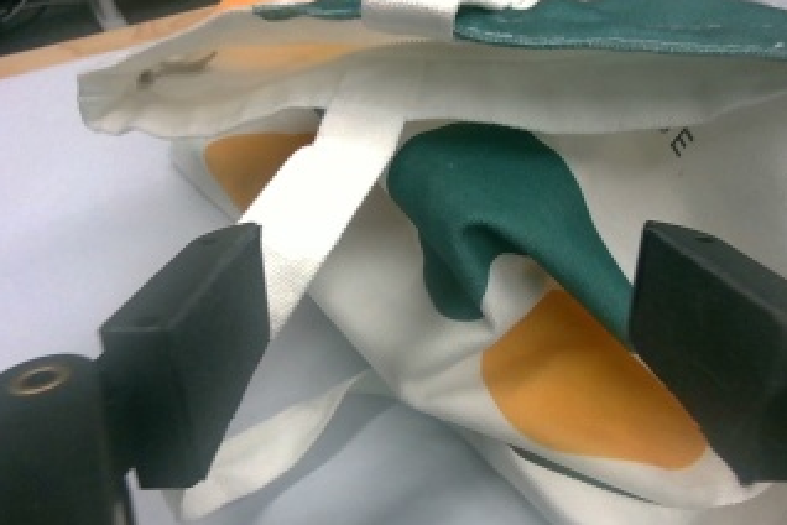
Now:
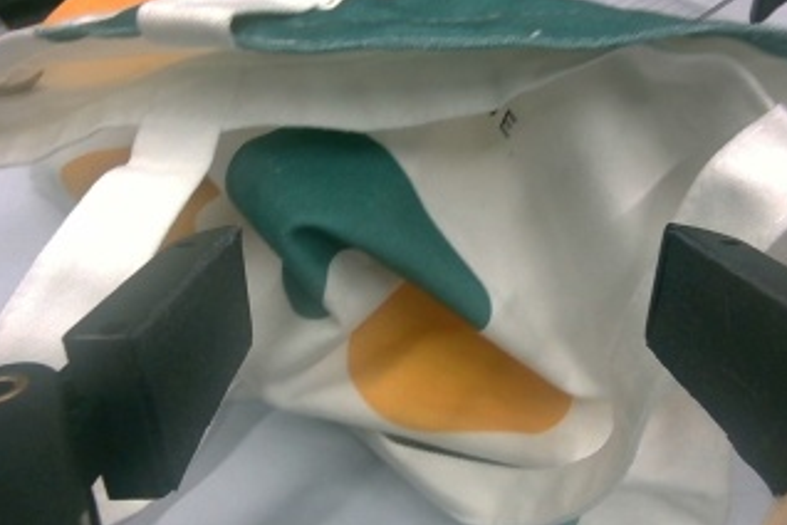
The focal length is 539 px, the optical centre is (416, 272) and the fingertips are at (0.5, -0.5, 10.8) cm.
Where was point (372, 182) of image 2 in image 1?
[545, 186]
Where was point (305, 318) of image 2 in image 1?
[451, 318]
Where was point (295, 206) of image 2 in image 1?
[470, 204]
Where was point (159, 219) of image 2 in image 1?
[340, 203]
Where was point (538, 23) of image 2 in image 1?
[774, 35]
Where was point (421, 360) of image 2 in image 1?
[558, 376]
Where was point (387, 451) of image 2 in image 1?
[512, 465]
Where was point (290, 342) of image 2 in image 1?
[435, 342]
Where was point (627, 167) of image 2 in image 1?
out of view
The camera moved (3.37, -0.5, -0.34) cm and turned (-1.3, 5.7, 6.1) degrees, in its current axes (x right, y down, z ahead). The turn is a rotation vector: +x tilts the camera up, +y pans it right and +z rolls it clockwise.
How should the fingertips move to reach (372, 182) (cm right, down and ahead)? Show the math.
Same point in image 1: (545, 186)
Lens distortion: small
With the camera's turn undone = (545, 186) rotated by (1.3, -5.7, -6.1) degrees = (480, 165)
Shift in x = 480 - 372 = 108 px
Pixels from centre = 480 - 416 = 64 px
Depth = (focal length * move right - pixels from centre * move ahead) / shift = (539 * 3.37 - 64 * (-0.34)) / 108 = (1816.43 - (-21.76)) / 108 = 1838.19 / 108 = 17.0 cm
Right of the camera = (x - centre x) * depth / focal length = (372 - 416) * 17.0 / 539 = -1.4 cm
Down from the camera = (y - centre y) * depth / focal length = (182 - 272) * 17.0 / 539 = -2.8 cm
Offset = (right, down, depth) - fingertips = (-1.4, -2.8, 17.0) - (0.5, -0.5, 10.8) = (-1.9, -2.3, 6.2) cm
Would closing now pinch that exact spot? no
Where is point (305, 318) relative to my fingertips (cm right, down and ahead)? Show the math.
Same point in image 1: (451, 318)
Lens distortion: small
With the camera's turn undone = (451, 318) rotated by (1.3, -5.7, -6.1) degrees = (401, 305)
Shift in x = 401 - 305 = 96 px
Pixels from centre = 401 - 416 = -15 px
Depth = (focal length * move right - pixels from centre * move ahead) / shift = (539 * 3.37 - (-15) * (-0.34)) / 96 = (1816.43 - 5.1) / 96 = 1811.33 / 96 = 18.9 cm
Right of the camera = (x - centre x) * depth / focal length = (305 - 416) * 18.9 / 539 = -3.9 cm
Down from the camera = (y - centre y) * depth / focal length = (318 - 272) * 18.9 / 539 = 1.6 cm
Offset = (right, down, depth) - fingertips = (-3.9, 1.6, 18.9) - (0.5, -0.5, 10.8) = (-4.4, 2.1, 8.1) cm
Would closing now pinch that exact spot? no
